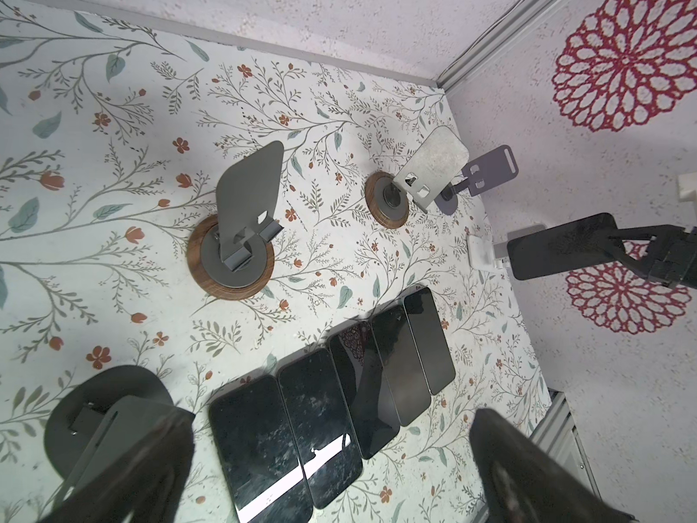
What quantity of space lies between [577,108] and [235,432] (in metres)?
0.76

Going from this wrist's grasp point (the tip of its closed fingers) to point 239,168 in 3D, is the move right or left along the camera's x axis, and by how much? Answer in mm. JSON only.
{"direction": "left", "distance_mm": 70}

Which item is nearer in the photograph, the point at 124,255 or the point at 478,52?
the point at 124,255

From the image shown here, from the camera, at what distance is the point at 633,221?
0.55m

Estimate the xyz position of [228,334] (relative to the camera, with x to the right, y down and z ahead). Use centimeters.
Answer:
(-12.7, 7.2, 30.6)

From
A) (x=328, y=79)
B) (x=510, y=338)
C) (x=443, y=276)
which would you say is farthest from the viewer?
(x=510, y=338)

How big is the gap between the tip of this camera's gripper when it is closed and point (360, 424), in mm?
303

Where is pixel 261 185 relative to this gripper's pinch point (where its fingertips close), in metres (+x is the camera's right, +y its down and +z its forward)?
(-0.066, -0.108, 0.138)

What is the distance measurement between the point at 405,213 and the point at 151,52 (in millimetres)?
393

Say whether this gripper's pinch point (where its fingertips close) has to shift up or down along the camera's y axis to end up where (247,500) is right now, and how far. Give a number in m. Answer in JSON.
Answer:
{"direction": "down", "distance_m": 0.166}

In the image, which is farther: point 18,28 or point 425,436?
point 425,436

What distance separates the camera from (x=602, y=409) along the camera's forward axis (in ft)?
2.12

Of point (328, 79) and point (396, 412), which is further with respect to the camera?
point (328, 79)

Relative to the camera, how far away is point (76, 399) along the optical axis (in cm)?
22.6

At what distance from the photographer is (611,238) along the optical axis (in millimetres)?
445

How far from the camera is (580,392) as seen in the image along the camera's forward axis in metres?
0.67

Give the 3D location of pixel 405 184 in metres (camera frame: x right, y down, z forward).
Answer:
(0.081, -0.105, 0.428)

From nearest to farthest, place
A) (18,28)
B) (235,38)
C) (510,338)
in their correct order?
1. (18,28)
2. (235,38)
3. (510,338)

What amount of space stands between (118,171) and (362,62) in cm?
47.3

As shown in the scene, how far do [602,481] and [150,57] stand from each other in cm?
109.2

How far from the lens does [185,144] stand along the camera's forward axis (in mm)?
321

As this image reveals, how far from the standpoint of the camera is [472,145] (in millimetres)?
735

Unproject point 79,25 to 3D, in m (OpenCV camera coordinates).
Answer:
(-0.275, -0.226, 0.285)

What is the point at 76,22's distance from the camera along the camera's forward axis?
28.4 cm

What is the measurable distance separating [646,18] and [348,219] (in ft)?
1.89

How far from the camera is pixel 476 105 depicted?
70.9cm

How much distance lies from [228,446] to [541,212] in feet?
2.33
